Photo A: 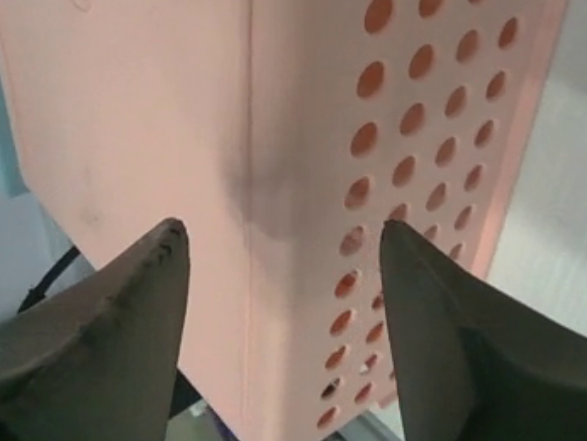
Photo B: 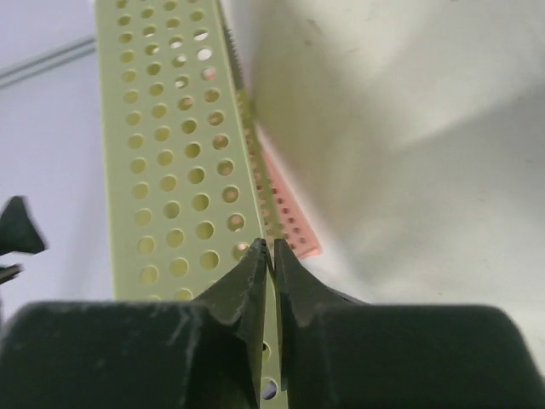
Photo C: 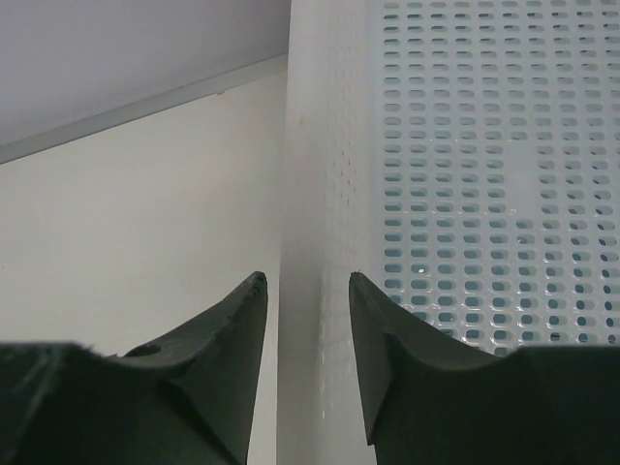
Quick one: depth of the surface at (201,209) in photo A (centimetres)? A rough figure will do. Approximately 17 centimetres.
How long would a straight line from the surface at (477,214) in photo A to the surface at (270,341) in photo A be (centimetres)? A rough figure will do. Approximately 7 centimetres.
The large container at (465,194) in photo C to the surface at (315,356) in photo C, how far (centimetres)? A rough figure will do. Approximately 18 centimetres.
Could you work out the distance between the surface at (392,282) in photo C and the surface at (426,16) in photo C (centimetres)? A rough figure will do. Approximately 21 centimetres.
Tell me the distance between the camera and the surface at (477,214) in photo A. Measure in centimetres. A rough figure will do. Approximately 20 centimetres.
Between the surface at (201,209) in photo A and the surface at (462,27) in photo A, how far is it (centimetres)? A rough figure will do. Approximately 8 centimetres.
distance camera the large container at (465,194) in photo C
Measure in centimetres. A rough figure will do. Approximately 27 centimetres.
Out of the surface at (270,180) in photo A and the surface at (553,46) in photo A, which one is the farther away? The surface at (553,46) in photo A.
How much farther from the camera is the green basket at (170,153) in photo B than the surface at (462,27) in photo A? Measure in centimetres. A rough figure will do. 3 centimetres.
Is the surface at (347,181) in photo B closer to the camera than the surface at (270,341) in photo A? No.
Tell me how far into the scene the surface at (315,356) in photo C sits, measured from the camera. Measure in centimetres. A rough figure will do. Approximately 15 centimetres.
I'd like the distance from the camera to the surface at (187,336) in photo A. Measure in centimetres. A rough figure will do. Approximately 21 centimetres.
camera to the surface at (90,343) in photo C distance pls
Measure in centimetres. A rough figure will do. Approximately 45 centimetres.
